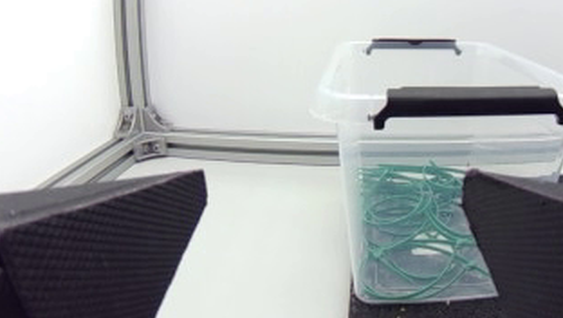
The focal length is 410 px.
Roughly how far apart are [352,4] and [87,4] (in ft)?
1.31

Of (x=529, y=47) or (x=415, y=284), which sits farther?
(x=529, y=47)

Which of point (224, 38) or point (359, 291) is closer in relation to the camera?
point (359, 291)

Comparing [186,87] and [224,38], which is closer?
[224,38]

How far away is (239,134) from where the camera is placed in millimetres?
658

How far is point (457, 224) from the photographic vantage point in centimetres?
26.6

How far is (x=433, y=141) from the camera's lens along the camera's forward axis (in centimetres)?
23.3

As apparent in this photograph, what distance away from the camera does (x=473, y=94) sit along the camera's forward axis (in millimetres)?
211

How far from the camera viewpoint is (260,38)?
61.1 centimetres

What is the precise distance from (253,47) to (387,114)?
17.26 inches

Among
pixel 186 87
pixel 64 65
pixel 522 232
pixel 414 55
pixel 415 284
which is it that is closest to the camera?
pixel 522 232

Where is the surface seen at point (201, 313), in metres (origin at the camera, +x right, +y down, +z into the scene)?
(-0.070, 0.134, 0.330)

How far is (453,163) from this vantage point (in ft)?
0.80

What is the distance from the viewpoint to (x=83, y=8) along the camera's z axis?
20.56 inches

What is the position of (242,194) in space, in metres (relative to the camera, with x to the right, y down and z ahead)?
(-0.051, 0.047, 0.540)

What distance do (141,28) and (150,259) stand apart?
62.8cm

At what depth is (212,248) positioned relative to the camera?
42.5 cm

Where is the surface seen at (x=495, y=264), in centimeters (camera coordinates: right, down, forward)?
(4.3, 2.4, 7.6)

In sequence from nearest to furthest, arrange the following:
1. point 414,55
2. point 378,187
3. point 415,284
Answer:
point 378,187, point 415,284, point 414,55

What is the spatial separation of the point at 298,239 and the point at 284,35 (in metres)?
0.32

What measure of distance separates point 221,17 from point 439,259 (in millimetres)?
489

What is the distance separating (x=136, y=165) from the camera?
63.4 centimetres

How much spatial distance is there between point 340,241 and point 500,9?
41.6 cm
